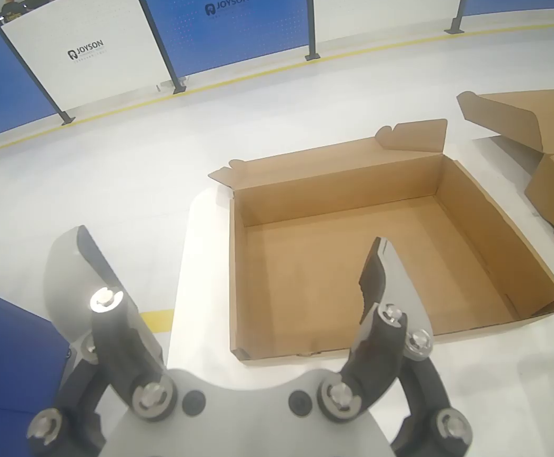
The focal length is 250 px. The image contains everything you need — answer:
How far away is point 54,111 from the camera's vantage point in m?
2.691

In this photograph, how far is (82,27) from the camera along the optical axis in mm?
2108

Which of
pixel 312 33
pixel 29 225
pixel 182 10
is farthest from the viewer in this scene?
pixel 312 33

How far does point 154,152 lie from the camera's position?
1.997 m

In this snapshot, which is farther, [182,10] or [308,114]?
[182,10]

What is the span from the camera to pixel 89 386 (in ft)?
0.227

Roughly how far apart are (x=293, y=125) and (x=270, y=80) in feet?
3.076

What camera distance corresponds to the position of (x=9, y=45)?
204.9 cm

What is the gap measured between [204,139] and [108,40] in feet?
5.296

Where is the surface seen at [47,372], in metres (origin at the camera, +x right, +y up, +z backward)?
(-0.889, -0.563, -0.843)

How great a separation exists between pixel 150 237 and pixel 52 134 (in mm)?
2477

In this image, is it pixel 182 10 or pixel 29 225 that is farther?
pixel 182 10

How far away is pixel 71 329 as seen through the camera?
0.236ft

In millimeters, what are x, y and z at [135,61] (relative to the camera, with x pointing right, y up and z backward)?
(-1492, 1776, -2464)

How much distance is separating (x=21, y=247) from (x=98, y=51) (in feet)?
6.967

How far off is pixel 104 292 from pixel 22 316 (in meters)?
1.157

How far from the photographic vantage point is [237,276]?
0.300m

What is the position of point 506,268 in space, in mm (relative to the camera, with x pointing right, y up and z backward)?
(260, -46, -296)

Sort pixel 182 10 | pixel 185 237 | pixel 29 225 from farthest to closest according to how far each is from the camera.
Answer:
pixel 182 10
pixel 29 225
pixel 185 237

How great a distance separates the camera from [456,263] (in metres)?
0.335

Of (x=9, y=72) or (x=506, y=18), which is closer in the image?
(x=9, y=72)

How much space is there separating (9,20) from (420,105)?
149.88 inches

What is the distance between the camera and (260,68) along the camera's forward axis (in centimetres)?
272.6
